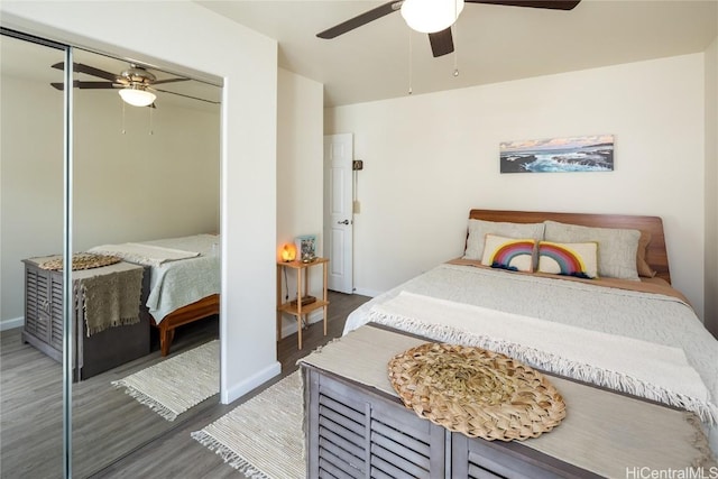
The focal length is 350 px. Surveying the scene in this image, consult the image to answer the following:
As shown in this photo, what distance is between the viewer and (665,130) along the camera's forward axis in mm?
2797

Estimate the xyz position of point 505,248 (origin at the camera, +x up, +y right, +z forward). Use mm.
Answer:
(-73, 1189, 2809)

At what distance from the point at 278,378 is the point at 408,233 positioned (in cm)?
225

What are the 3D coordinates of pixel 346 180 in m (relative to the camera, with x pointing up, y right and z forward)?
(0.76, -0.16, 4.41)

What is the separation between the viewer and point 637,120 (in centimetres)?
287

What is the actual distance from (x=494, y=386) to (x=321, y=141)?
2904mm

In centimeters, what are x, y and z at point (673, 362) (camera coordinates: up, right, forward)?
(-44, 113, 124)

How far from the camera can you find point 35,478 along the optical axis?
1517mm

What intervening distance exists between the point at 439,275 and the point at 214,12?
221cm

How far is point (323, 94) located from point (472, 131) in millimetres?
1668

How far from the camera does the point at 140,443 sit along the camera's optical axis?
1795mm

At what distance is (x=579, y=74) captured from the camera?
10.0ft

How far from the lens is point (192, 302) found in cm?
211

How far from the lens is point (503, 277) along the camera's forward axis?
2486 mm

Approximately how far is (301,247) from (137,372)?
1.62 meters

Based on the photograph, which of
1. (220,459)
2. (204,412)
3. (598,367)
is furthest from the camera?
(204,412)

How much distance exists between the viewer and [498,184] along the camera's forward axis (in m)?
3.49

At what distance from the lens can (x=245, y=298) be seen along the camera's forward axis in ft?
7.50

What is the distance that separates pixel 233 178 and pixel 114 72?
0.76m

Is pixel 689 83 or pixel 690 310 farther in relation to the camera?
pixel 689 83

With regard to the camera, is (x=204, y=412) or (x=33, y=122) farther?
(x=204, y=412)

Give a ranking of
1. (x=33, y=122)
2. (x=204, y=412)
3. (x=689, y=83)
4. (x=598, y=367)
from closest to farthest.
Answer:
(x=598, y=367) → (x=33, y=122) → (x=204, y=412) → (x=689, y=83)
